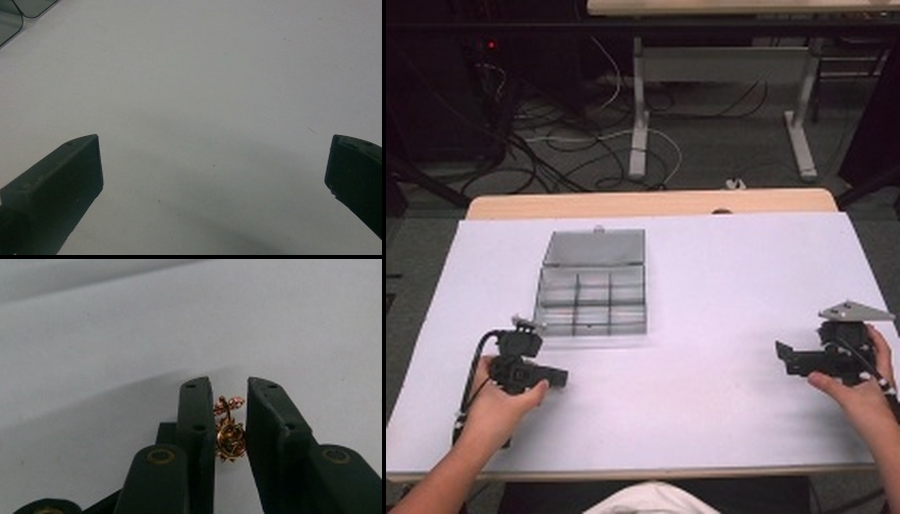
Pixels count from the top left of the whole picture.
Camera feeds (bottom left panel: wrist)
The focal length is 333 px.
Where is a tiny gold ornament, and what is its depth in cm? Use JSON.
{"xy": [229, 428], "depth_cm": 10.6}
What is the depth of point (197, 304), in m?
0.125
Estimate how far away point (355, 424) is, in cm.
13.9
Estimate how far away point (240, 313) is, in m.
0.130
